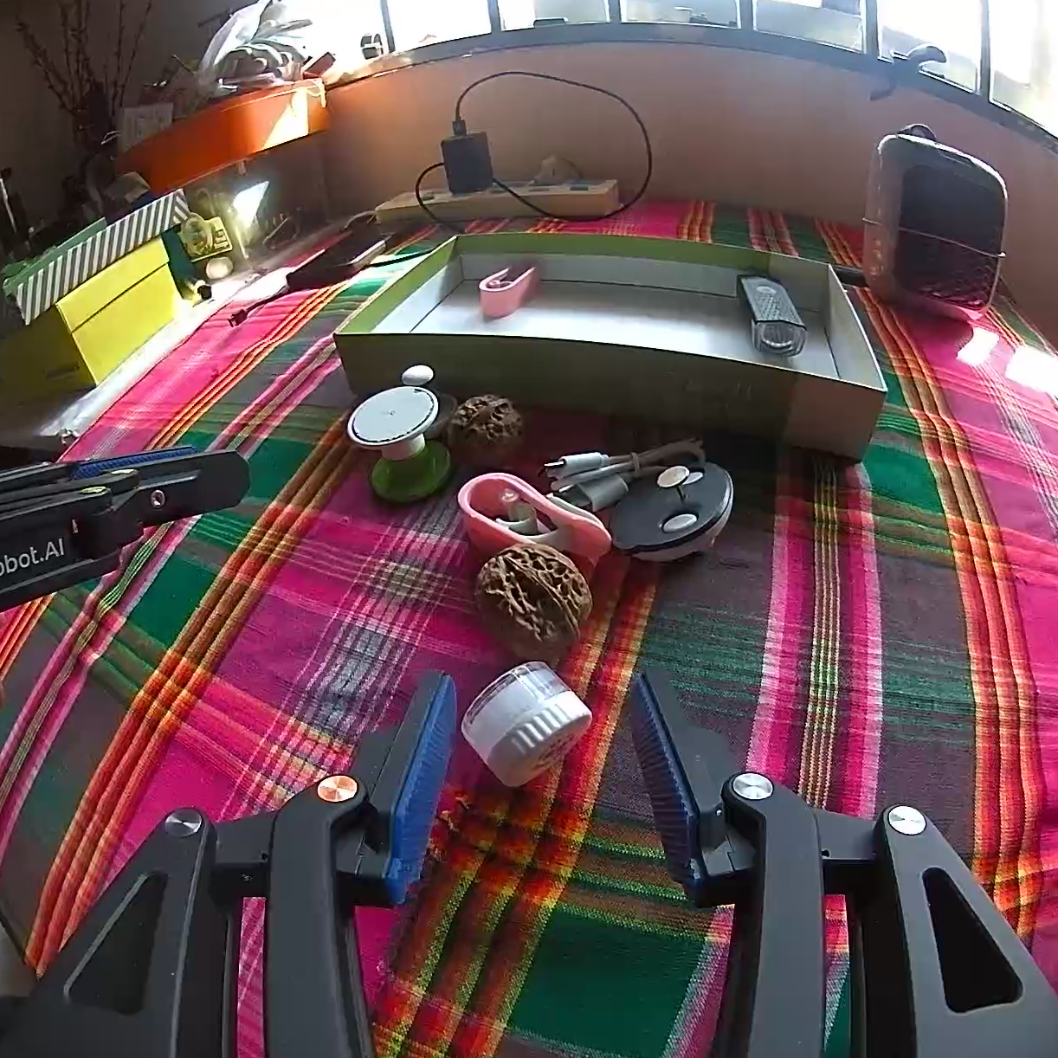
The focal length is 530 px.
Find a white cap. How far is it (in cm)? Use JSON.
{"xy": [525, 719], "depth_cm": 11.2}
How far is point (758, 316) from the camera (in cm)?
22.8
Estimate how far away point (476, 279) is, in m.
0.329
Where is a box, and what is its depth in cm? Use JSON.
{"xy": [630, 325], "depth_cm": 27.0}
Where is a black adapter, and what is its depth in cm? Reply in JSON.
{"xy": [467, 160], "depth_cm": 43.9}
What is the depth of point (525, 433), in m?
0.216
